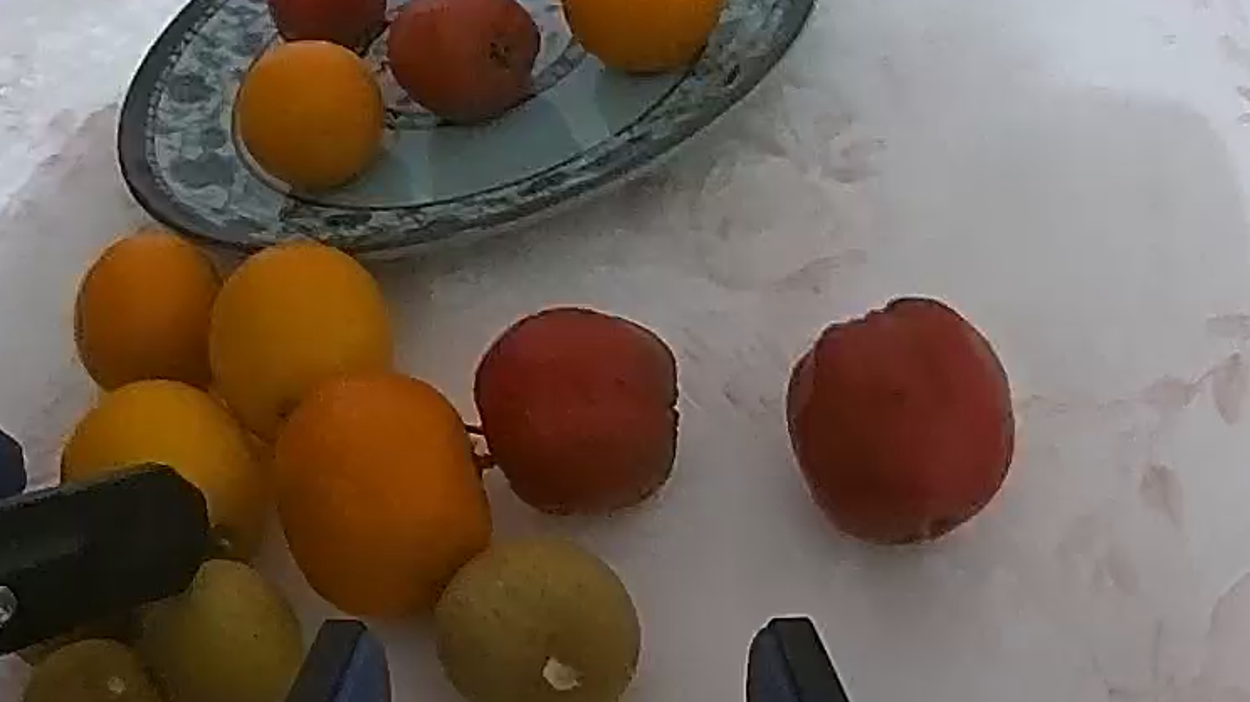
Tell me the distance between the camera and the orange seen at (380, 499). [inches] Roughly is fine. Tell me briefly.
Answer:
Looks like 6 inches.
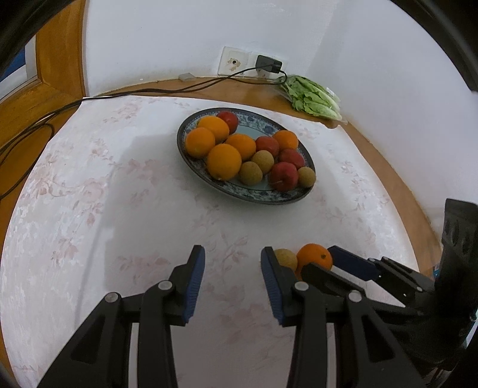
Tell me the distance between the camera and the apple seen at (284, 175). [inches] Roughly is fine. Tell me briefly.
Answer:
Looks like 7 inches.
